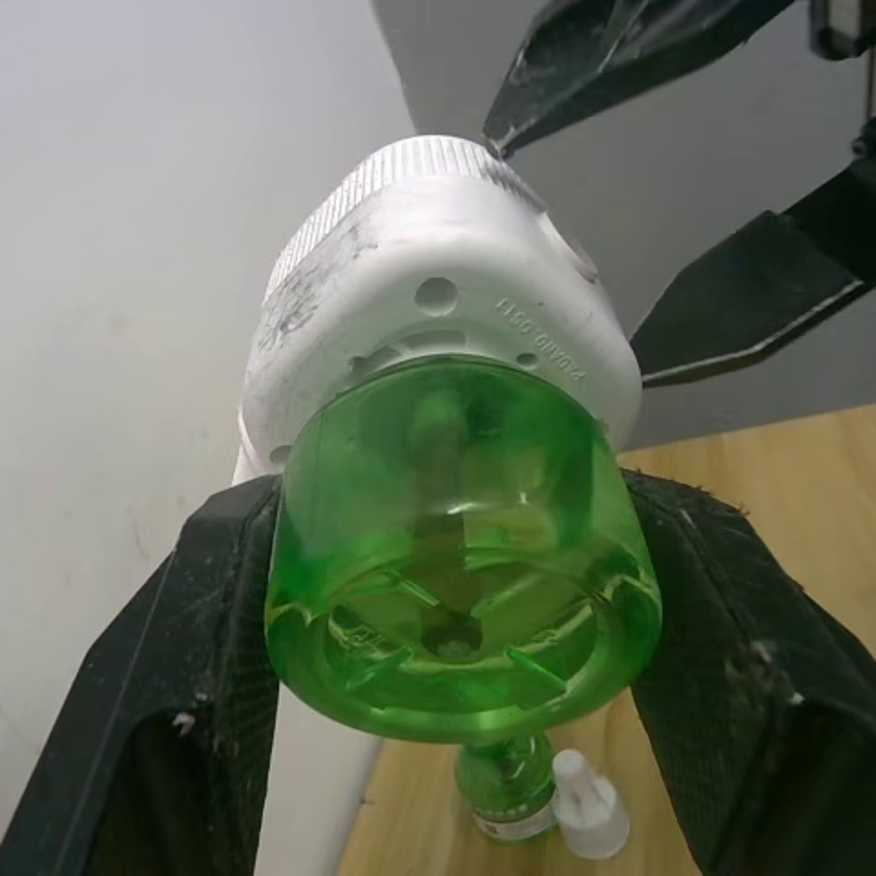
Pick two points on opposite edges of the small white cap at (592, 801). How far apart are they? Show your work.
Physical size ≈ 2.5 cm
Endpoints: (554, 817), (615, 792)
Apparent size = √((615 - 554)² + (817 - 792)²) = 66 px
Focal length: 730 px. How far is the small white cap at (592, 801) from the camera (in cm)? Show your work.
Distance = focal length · physical size / apparent size = 730 · 2.5 / 66 = 27.7 cm
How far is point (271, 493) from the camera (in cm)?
8.4
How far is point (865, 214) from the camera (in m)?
0.14
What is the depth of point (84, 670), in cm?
6.2
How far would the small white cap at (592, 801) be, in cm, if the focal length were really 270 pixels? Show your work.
Distance = focal length · physical size / apparent size = 270 · 2.5 / 66 = 10.2 cm
